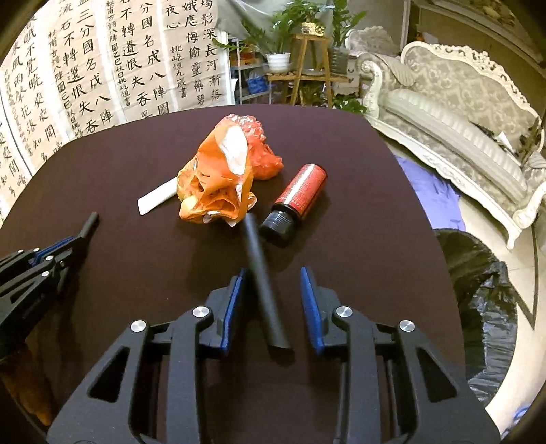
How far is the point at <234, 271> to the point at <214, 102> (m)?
1.219
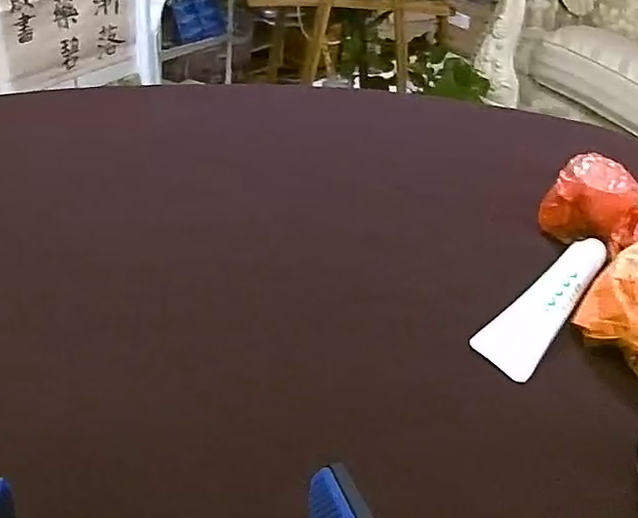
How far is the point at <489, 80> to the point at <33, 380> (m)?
1.782
